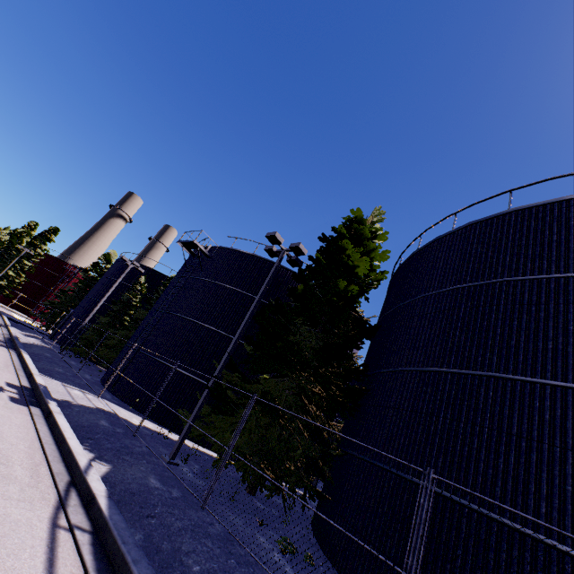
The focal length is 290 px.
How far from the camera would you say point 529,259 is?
8664 millimetres

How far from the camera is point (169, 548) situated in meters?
5.45

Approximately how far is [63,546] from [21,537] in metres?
0.56

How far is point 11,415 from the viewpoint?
7.77 metres

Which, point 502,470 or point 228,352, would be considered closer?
point 502,470

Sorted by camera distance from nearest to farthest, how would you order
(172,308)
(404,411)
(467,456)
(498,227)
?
(467,456), (404,411), (498,227), (172,308)

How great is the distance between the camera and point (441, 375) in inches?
338

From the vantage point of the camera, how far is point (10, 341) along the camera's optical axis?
61.5 ft

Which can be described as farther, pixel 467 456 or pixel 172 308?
pixel 172 308

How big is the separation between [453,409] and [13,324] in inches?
1669

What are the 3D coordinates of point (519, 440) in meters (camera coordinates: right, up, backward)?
(5.22, -3.45, -6.43)

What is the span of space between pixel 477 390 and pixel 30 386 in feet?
50.5

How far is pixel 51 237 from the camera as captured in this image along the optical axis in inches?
2235

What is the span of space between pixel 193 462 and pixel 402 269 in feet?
42.4

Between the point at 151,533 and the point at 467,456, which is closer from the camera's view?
the point at 151,533

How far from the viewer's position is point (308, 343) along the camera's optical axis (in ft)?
45.3

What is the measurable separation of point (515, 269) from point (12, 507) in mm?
12696

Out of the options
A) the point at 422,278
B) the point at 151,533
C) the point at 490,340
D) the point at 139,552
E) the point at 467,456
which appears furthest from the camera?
the point at 422,278

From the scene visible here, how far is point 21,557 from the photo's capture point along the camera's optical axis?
370 cm

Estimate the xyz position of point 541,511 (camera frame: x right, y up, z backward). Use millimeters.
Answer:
(4983, -4403, -5625)

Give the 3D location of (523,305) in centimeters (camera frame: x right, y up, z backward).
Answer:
(661, -51, -803)

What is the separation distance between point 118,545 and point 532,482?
7804 millimetres

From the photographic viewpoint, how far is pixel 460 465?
6.93 m
